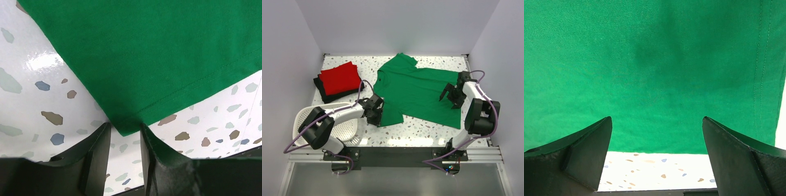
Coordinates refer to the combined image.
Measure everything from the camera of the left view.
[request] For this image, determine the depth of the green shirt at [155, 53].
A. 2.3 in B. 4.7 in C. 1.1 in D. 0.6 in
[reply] B
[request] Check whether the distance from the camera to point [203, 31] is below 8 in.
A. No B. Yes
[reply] B
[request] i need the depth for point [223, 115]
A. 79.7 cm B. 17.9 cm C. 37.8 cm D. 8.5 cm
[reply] B
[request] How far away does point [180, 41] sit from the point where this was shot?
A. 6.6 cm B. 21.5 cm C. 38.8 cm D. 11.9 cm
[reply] D
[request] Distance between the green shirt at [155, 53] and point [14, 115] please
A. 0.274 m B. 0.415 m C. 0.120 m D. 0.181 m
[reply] C
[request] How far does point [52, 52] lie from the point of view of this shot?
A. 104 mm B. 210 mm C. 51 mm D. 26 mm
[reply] A
